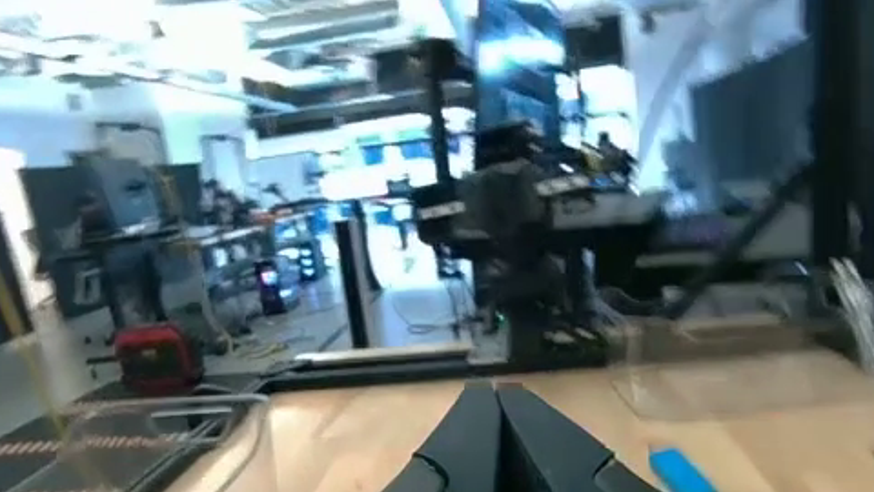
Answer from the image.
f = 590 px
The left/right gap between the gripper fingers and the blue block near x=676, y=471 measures 0.174 m right.
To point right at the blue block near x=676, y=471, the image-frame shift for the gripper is down.
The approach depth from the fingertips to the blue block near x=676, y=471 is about 0.296 m.
